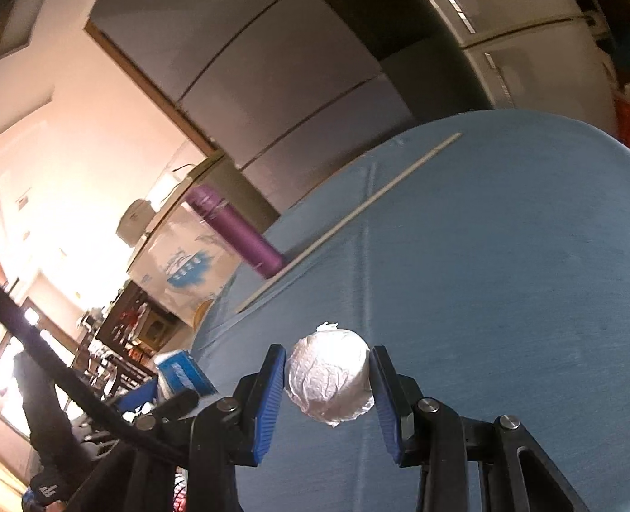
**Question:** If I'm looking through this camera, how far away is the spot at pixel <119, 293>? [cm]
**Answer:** 209.2 cm.

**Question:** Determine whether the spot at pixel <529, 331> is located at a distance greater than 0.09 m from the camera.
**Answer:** Yes.

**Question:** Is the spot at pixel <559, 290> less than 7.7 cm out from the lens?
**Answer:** No.

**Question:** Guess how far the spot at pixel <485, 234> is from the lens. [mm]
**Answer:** 267 mm.

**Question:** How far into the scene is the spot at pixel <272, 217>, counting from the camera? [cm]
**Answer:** 132.5 cm.

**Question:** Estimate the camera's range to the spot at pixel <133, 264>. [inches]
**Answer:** 57.1 in.

